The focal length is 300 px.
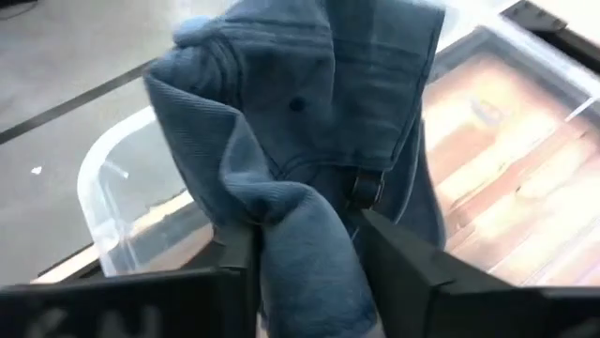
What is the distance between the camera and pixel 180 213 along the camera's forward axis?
0.301 meters

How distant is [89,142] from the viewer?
137.0 centimetres

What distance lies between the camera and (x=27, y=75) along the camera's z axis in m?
1.591

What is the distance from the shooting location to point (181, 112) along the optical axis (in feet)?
0.357

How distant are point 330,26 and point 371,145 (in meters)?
0.069

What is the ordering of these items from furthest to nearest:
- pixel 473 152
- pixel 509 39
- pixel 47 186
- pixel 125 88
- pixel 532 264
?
pixel 125 88 → pixel 47 186 → pixel 509 39 → pixel 473 152 → pixel 532 264

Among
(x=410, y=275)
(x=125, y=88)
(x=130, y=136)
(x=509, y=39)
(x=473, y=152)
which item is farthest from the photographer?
(x=125, y=88)

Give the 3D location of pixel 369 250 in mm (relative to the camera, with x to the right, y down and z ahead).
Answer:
(20, 23, 90)

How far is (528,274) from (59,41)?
2.273 m

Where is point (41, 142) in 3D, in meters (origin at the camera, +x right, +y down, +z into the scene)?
(-1.209, -0.135, 1.394)

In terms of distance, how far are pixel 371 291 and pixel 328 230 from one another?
23mm

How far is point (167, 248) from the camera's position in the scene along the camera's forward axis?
11.35 inches

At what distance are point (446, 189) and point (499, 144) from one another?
8.2 centimetres

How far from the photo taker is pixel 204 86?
0.401 feet

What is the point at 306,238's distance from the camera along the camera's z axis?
0.086 meters

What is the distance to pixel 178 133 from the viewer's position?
0.112m

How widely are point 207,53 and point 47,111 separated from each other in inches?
72.03

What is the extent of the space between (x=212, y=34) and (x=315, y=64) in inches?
1.98

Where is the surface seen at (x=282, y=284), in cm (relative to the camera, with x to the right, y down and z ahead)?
(-0.5, 3.2, 8.4)

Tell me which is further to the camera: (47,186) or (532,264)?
(47,186)

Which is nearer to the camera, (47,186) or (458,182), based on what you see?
(458,182)

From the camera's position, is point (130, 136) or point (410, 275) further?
point (130, 136)

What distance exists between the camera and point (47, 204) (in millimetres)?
1248
